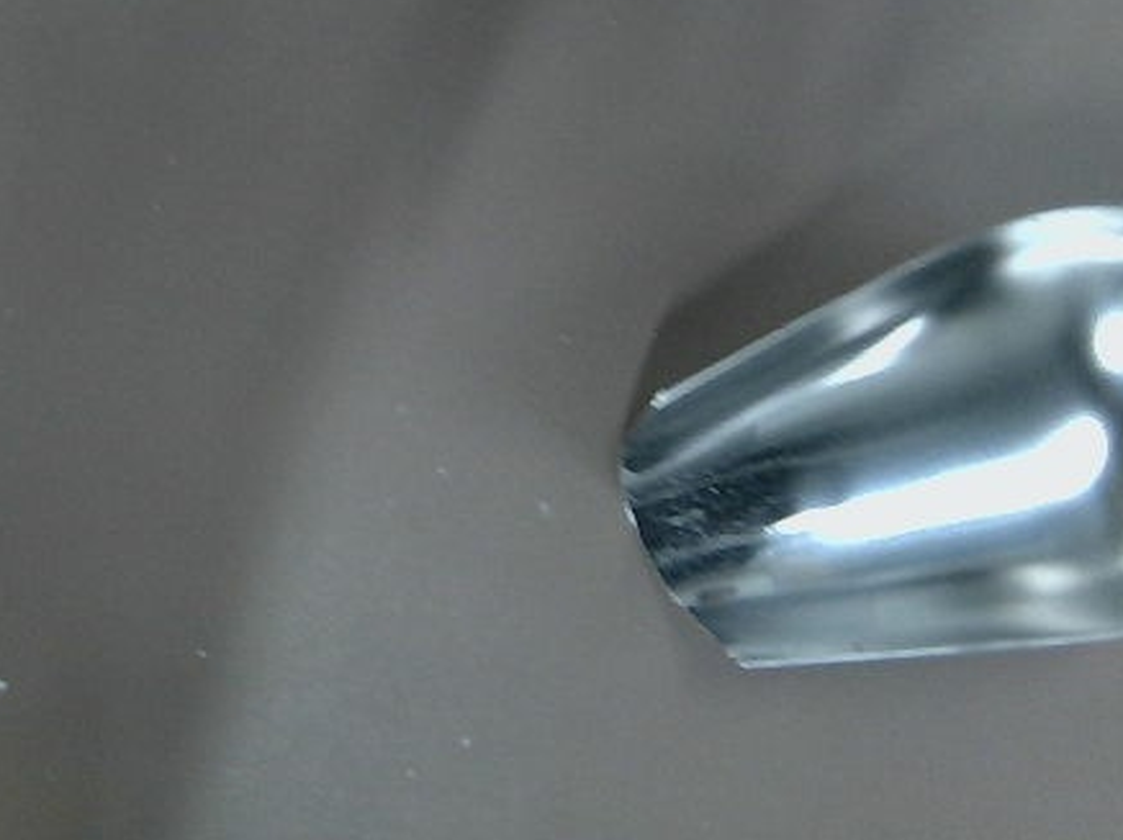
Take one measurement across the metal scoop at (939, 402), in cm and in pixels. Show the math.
Actual size ≈ 9.3 cm
Opposite edges: (928, 254), (959, 653)
Size in the image = √((959 − 928)² + (653 − 254)²) = 400 px
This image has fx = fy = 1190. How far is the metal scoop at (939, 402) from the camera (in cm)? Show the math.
Distance from the camera = focal length × actual size / size in the image = 1190 × 9.3 / 400 = 27.7 cm
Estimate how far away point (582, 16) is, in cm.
28.4
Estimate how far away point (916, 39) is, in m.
0.28
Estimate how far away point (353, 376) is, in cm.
29.2
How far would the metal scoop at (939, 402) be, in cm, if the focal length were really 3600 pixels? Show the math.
Distance from the camera = focal length × actual size / size in the image = 3600 × 9.3 / 400 = 83.7 cm
